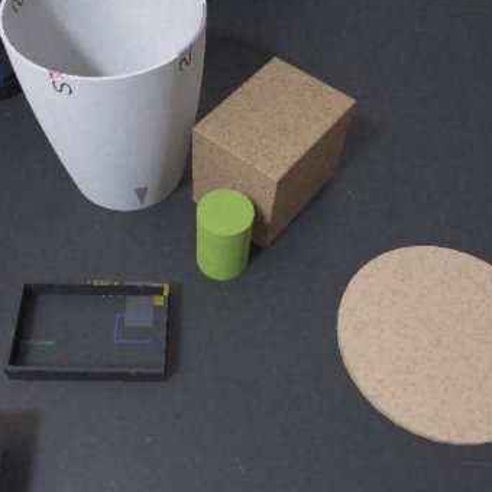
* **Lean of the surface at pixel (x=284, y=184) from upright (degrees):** 1
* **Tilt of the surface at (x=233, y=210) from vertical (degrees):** 90
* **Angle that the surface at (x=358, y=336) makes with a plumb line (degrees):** 90
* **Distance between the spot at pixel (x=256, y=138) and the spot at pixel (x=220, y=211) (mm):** 38
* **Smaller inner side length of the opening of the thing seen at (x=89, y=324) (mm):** 42
